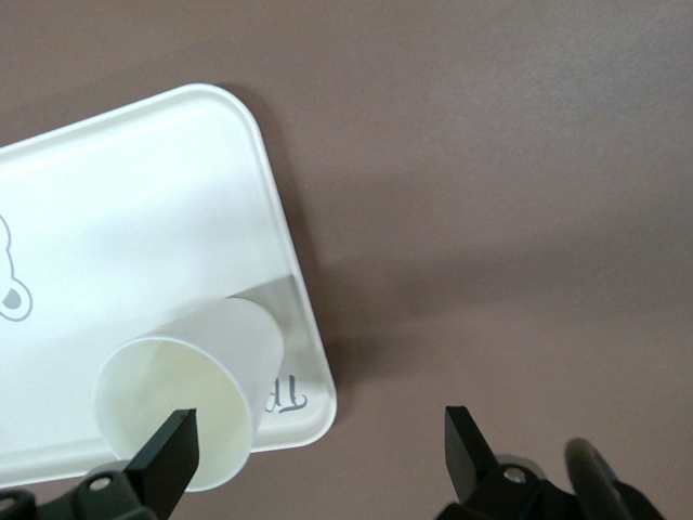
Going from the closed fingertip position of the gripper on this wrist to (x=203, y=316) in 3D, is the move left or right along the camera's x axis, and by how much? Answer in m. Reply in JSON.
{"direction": "left", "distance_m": 0.065}

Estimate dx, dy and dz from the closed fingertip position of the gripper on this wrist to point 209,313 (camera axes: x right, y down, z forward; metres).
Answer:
(-0.063, -0.032, 0.058)

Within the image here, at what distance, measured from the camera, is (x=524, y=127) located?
8.39 inches

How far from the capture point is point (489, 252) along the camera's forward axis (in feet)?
0.757

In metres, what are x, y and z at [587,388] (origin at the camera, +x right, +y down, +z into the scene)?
(0.139, 0.074, 0.241)

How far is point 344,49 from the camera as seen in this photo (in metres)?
0.216

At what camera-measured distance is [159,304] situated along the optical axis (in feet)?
0.863

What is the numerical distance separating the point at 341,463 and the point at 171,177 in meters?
0.210

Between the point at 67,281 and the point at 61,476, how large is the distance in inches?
5.84

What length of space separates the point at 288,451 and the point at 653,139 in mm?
279

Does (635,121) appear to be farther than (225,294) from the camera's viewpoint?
No

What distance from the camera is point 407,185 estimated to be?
0.228 m

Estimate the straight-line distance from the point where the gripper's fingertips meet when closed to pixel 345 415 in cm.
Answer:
11.2

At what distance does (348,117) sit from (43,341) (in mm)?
253

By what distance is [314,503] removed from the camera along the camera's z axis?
0.947ft

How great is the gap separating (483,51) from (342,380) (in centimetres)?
20.1

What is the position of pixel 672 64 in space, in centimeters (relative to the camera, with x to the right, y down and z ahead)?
(15.4, -9.4, 19.8)

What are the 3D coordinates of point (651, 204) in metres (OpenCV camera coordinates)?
(0.155, -0.030, 0.213)

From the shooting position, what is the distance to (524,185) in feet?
0.721

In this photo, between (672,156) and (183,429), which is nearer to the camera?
(183,429)

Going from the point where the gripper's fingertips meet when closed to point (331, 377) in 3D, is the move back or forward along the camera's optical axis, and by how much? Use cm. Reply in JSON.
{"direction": "forward", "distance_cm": 9.1}

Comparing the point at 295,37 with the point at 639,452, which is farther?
the point at 639,452

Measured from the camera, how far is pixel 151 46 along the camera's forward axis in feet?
0.752

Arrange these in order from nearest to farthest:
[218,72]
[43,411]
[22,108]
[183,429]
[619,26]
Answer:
[183,429], [619,26], [218,72], [22,108], [43,411]

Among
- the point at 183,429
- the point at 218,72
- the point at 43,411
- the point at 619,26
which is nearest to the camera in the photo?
the point at 183,429

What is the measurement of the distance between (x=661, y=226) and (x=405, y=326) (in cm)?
14.4

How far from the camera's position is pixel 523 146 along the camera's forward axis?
0.215 metres
